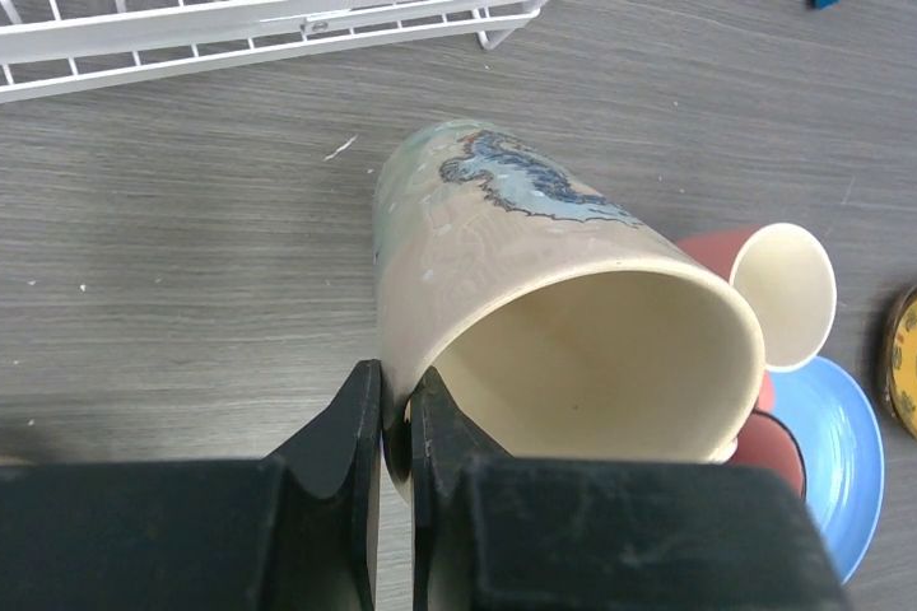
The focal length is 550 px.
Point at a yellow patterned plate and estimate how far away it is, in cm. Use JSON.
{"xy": [909, 372], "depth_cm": 47.4}
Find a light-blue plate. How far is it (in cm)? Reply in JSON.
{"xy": [824, 410], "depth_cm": 43.8}
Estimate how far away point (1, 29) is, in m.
0.18
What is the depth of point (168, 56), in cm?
28.9
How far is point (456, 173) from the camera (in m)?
0.17
